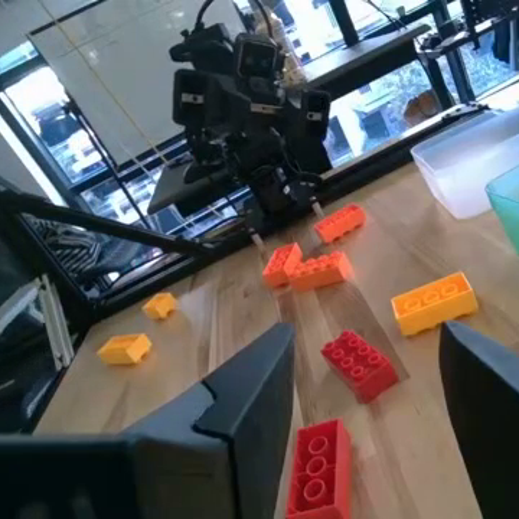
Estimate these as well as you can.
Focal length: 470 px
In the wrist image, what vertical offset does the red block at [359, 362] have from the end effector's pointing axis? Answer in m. Down 0.140 m.
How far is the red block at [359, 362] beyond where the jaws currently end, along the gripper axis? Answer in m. ~0.208 m.
